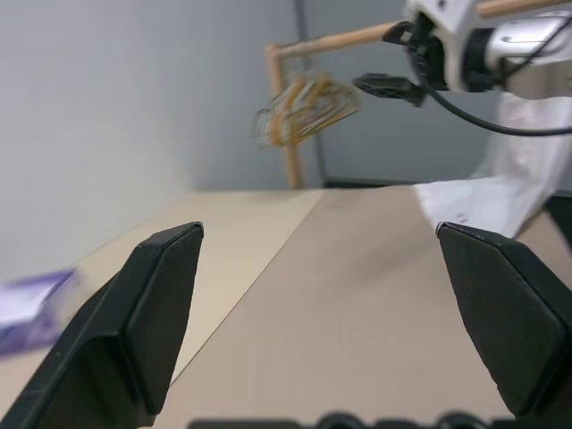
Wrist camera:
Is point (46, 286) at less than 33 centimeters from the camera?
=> nope
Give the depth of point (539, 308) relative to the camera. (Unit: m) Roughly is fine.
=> approximately 0.06 meters
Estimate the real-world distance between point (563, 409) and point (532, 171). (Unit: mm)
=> approximately 568 millimeters
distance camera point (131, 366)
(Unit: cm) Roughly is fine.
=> approximately 6 centimeters
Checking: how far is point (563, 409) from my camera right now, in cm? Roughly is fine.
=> approximately 6 centimeters
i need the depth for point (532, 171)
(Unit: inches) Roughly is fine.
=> approximately 20 inches
